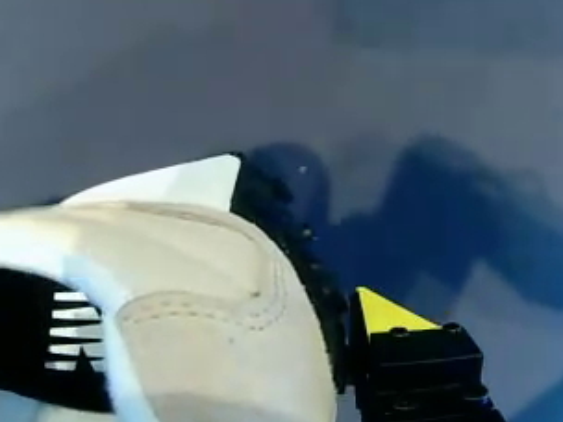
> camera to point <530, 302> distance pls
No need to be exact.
33cm, roughly.
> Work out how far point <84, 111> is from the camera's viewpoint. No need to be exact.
Depth: 27cm.
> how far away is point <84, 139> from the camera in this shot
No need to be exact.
The camera is 27cm from point <84, 139>.
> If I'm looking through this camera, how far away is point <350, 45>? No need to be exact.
It's roughly 29cm from the lens.
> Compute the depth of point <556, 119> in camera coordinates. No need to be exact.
About 32cm.
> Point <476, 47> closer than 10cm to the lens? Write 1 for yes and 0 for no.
0
